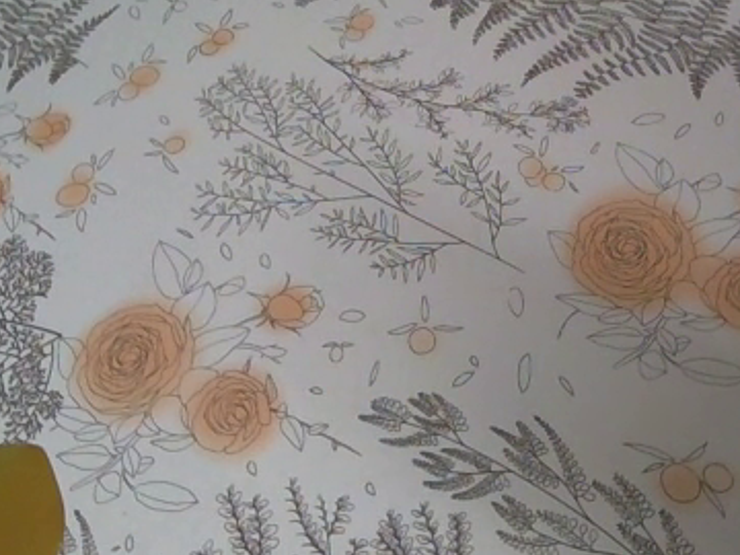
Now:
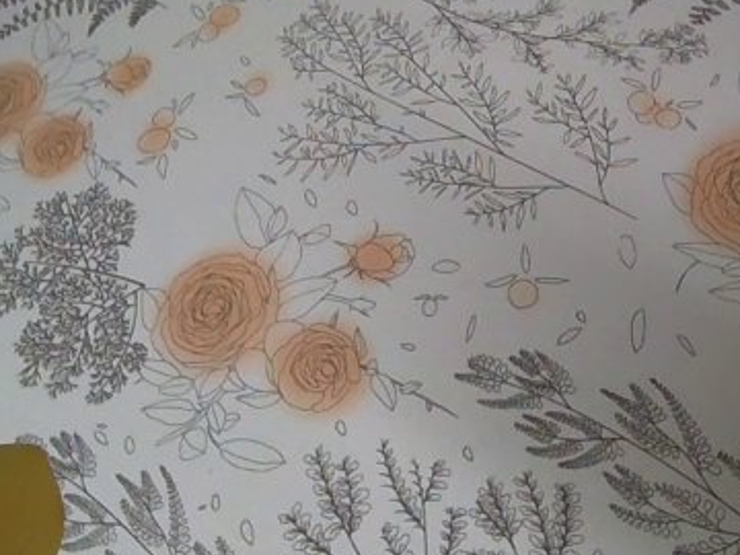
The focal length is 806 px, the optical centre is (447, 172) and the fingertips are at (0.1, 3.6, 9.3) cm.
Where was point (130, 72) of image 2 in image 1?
[49, 128]
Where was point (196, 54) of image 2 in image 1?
[116, 112]
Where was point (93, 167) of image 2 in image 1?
[10, 220]
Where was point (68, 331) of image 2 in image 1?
out of view
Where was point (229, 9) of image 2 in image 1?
[149, 70]
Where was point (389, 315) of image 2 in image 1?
[299, 361]
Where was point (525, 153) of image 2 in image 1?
[425, 211]
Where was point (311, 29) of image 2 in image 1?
[228, 92]
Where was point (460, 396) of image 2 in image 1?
[364, 436]
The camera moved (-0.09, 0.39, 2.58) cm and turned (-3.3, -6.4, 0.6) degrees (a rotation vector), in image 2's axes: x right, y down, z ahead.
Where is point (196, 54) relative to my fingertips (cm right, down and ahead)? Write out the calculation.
Match in image 1: (116, 112)
Lens distortion: small, but there's too little parallax to triangulate reliably
Estimated depth ~ 31.7 cm
Right of the camera = (x - centre x) * depth / focal length = (196 - 447) * 31.7 / 806 = -9.9 cm
Down from the camera = (y - centre y) * depth / focal length = (54 - 172) * 31.7 / 806 = -4.6 cm
From the fingertips = (right, down, depth) - fingertips = (-9.9, -4.6, 31.7) - (0.1, 3.6, 9.3) = (-10.0, -8.2, 22.4) cm
Between the fingers? no
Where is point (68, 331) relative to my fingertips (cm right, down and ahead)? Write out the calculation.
Match in image 1: out of view, so can't triangulate
Estimated depth ~ 26.2 cm
Right of the camera = (x - centre x) * depth / focal length = (68 - 447) * 26.2 / 806 = -12.3 cm
Down from the camera = (y - centre y) * depth / focal length = (331 - 172) * 26.2 / 806 = 5.2 cm
From the fingertips = (right, down, depth) - fingertips = (-12.3, 5.2, 26.2) - (0.1, 3.6, 9.3) = (-12.4, 1.6, 16.9) cm
Between the fingers? no
